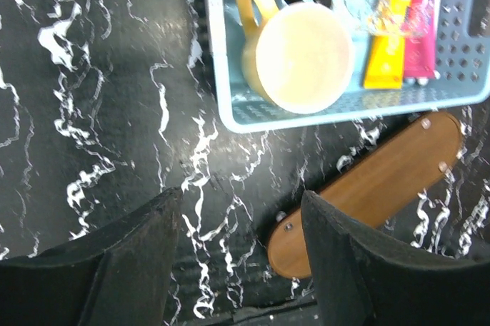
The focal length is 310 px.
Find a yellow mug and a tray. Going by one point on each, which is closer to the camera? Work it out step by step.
Yellow mug: at (298, 51), depth ≈ 23.9 cm
Tray: at (468, 55), depth ≈ 33.4 cm
Depths: 23.9 < 33.4
Answer: yellow mug
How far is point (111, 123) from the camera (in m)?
0.31
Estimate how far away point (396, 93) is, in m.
0.35
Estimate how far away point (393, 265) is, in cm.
6.1
